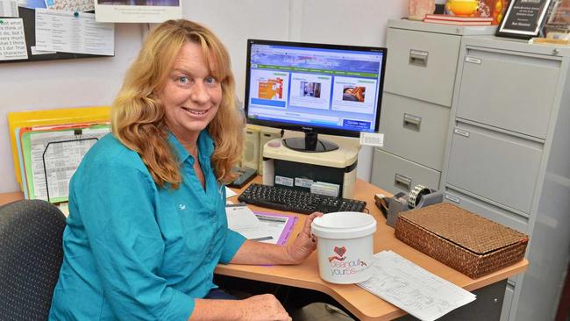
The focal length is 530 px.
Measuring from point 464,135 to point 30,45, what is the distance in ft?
5.95

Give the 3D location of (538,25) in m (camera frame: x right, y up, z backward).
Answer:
(1.10, 0.58, -2.30)

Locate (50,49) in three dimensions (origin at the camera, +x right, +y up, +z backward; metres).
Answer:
(-0.82, 0.39, -1.86)

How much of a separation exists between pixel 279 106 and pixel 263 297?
845 mm

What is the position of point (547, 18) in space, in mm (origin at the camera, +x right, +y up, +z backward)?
(1149, 619, -2318)

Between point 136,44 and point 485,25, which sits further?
point 485,25

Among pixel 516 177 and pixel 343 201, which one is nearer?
pixel 343 201

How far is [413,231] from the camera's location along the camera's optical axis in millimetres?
1522

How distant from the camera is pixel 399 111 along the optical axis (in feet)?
9.00

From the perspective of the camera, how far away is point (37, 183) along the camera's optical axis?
71.5 inches

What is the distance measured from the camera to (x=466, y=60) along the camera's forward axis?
7.72 ft

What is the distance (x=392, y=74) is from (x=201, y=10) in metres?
1.07

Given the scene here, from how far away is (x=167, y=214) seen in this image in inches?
49.8

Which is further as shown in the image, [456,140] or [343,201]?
[456,140]

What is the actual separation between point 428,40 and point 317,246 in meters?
1.50

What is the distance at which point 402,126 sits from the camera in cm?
274

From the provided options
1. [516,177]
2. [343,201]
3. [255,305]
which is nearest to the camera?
[255,305]

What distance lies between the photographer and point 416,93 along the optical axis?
2.62m

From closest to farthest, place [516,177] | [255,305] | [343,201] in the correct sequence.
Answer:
1. [255,305]
2. [343,201]
3. [516,177]

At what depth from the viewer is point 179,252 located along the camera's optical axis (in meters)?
1.29

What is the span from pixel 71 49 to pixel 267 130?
0.77 m

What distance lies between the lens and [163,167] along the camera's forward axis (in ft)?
4.10

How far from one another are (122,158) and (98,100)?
93 centimetres
